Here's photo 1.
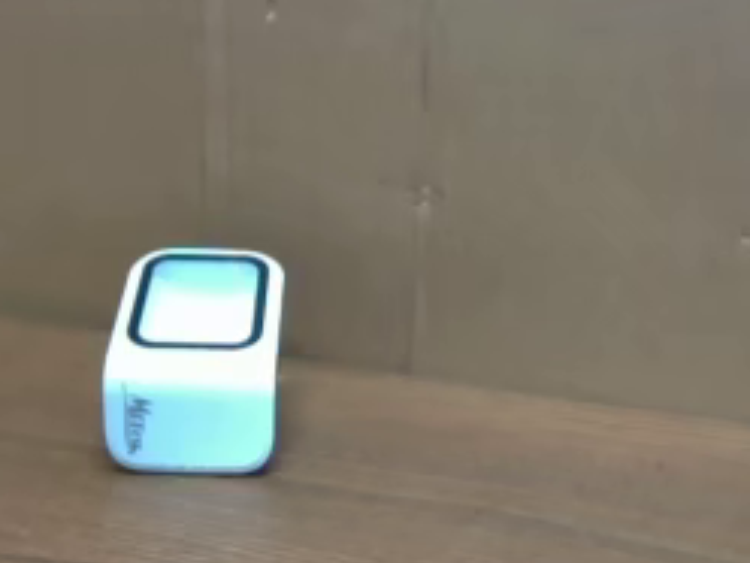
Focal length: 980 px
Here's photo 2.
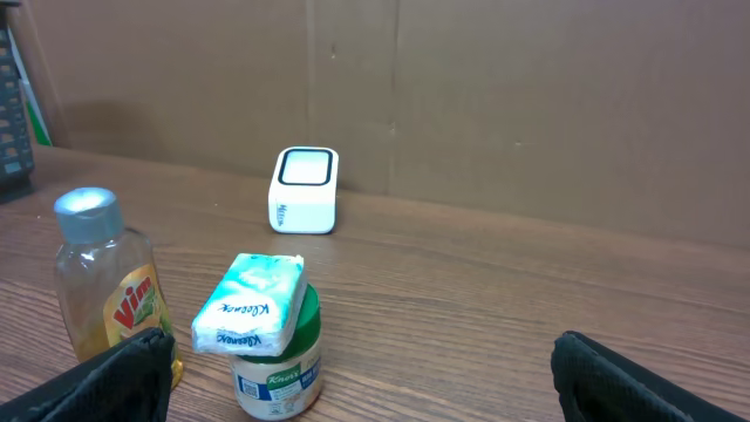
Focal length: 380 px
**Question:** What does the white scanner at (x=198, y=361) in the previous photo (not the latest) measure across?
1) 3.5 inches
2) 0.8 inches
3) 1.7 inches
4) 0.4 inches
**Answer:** 1

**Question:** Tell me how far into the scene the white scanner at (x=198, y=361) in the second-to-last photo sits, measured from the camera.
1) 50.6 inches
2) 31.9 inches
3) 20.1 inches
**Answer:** 3

